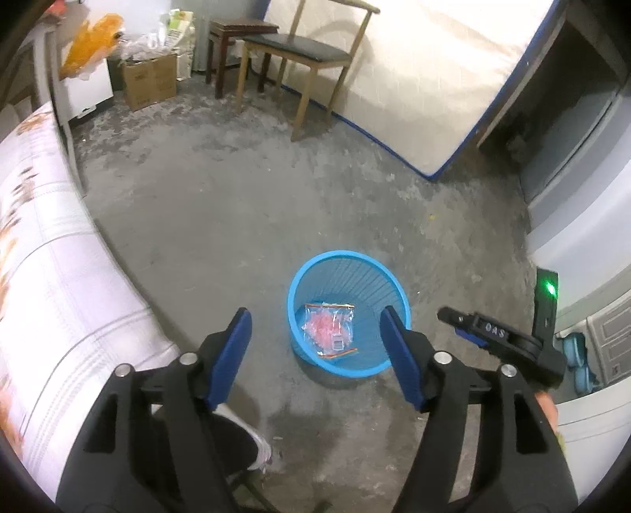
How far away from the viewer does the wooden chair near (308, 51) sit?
Roughly 69.3 cm from the viewpoint.
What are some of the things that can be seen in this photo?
There is a blue basket, a chair, a stool, a cardboard box, an orange plastic bag and a patterned cloth surface around a grey floor.
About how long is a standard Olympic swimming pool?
An Olympic swimming pool is 50 metres long.
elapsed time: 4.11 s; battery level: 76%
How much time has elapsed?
4.11 s
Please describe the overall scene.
The camera looks down at a worn grey concrete floor in a lived-in room, with black and blue gripper parts along the bottom. A round blue container stands near the middle. Furniture and bags are along the far side, and a patterned cloth covers a surface on the left.
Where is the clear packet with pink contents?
Inside the blue basket
